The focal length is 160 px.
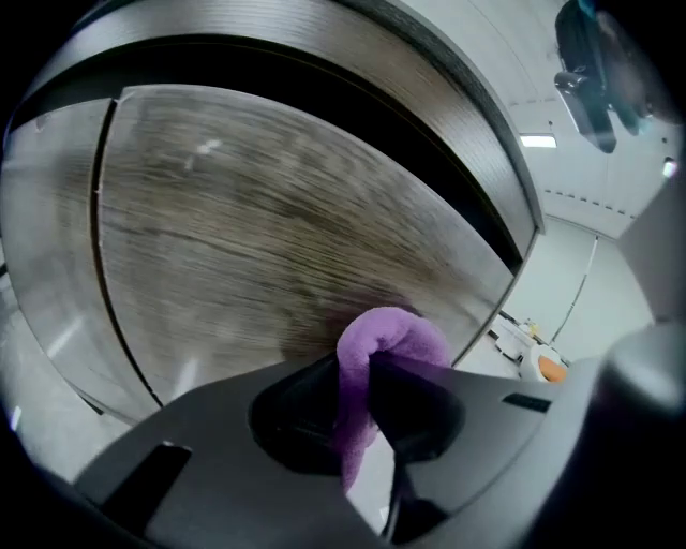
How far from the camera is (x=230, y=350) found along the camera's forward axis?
0.082 m

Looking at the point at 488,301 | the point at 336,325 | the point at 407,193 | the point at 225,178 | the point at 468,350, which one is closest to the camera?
the point at 225,178

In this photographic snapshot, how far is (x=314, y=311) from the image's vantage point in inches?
3.44

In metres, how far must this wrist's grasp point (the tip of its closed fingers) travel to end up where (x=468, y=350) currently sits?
0.185

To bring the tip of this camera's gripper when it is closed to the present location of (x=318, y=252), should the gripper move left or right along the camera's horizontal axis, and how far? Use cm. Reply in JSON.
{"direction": "left", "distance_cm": 2.1}

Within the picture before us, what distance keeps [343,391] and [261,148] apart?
13.9 cm

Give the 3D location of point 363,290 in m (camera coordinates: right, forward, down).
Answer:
(0.010, 0.091, 0.009)

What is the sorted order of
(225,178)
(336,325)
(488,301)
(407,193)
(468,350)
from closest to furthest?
(225,178)
(407,193)
(336,325)
(488,301)
(468,350)

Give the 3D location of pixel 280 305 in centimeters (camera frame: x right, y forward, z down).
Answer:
(-3.4, 8.0, 1.6)

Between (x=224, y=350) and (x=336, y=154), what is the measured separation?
12.4 centimetres

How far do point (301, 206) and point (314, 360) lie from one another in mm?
79

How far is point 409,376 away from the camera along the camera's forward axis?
0.215ft

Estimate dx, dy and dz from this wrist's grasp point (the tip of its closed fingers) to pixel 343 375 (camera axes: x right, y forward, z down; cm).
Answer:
(-1.0, -2.2, 0.7)

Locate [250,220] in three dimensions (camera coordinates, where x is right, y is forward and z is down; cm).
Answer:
(-4.0, 6.1, -2.3)

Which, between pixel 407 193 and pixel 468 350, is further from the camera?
pixel 468 350

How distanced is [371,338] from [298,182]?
89 millimetres

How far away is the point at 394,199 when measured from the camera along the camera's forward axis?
0.075 meters

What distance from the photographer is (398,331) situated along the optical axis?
0.313 ft

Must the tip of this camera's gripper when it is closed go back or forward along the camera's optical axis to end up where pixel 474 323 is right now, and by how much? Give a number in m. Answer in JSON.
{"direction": "forward", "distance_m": 0.042}

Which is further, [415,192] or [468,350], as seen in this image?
[468,350]

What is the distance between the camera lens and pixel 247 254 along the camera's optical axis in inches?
2.59

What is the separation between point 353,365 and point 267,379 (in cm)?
4.7

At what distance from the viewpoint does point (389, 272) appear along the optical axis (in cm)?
9.1

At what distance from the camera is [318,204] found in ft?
0.218

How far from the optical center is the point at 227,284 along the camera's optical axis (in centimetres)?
6.8

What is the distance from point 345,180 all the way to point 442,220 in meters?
0.063
